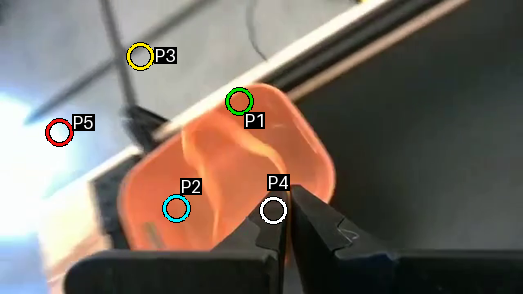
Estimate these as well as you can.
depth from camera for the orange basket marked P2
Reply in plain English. 10 in or so.
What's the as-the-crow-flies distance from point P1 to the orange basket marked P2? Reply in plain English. About 5 in apart.
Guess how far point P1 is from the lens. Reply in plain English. It's roughly 8 in from the lens.
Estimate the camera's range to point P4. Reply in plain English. Depth: 3 in.
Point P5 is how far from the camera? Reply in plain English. Its depth is about 64 in.
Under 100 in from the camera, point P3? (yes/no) Yes
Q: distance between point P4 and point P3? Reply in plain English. That's roughly 66 in.
